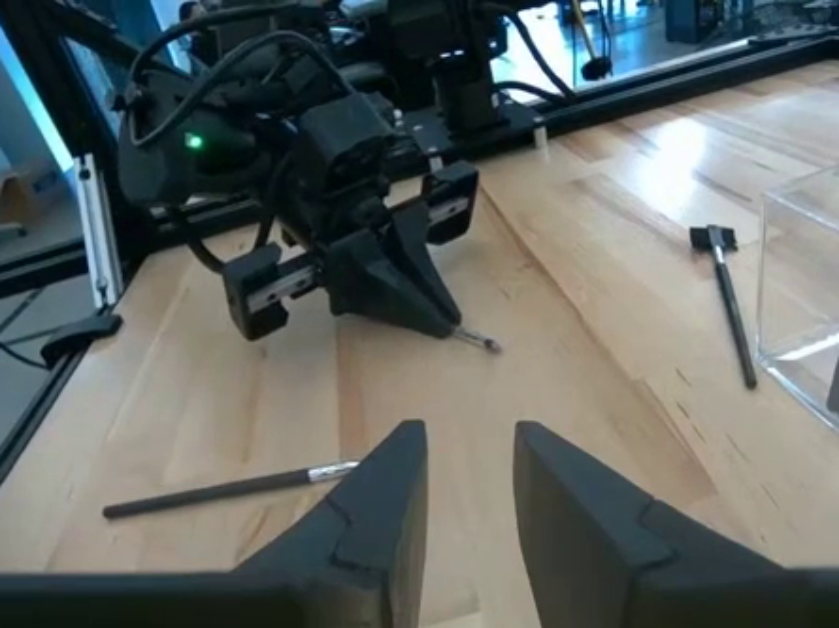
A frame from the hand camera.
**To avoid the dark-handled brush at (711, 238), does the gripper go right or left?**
left

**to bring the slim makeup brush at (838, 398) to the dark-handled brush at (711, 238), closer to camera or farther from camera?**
farther

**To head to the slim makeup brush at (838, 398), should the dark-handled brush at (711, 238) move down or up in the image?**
down

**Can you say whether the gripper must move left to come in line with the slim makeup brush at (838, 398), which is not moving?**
no

